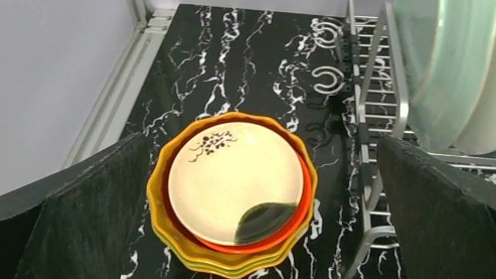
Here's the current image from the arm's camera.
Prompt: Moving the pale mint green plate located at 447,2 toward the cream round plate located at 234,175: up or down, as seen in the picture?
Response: down

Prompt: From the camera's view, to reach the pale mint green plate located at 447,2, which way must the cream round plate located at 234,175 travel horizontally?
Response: right

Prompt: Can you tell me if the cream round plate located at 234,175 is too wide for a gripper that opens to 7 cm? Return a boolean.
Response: true

